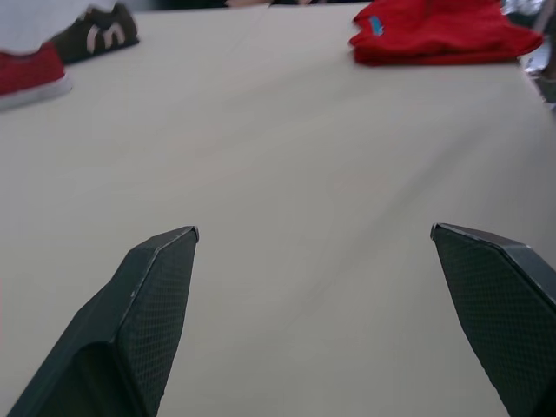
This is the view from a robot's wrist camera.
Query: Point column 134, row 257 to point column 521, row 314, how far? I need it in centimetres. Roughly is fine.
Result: 8 centimetres.
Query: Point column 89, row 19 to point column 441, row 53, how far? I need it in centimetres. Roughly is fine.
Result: 57 centimetres.
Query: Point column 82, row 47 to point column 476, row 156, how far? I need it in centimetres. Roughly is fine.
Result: 62 centimetres.
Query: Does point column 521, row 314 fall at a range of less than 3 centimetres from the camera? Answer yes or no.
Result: No.
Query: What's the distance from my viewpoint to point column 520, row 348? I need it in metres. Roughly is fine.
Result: 0.07 metres.
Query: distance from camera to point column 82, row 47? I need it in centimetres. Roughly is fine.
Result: 58 centimetres.
